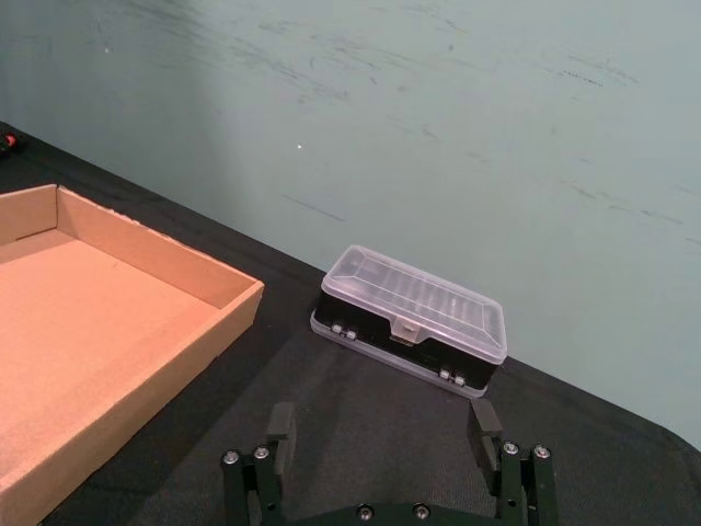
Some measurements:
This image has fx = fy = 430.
From the viewpoint of this photo, the cardboard box at (209, 285) is 33.9 centimeters away.
Comparing the spot at pixel (377, 467) with the spot at pixel (490, 399), the nearer to the camera is the spot at pixel (377, 467).
The spot at pixel (471, 105) has a depth from the camera of 59.0 centimeters.
From the lens, the spot at pixel (57, 422) is about 22.1 centimeters away.
The spot at pixel (136, 477) has a depth from the camera of 21.1 centimeters.
Along the camera's viewing axis, the spot at pixel (636, 317) is 61.1 centimeters out.
The cardboard box at (209, 285) and the spot at pixel (490, 399) are 24.9 centimeters apart.
The spot at pixel (41, 496) has a depth from the camera of 17.1 centimeters.
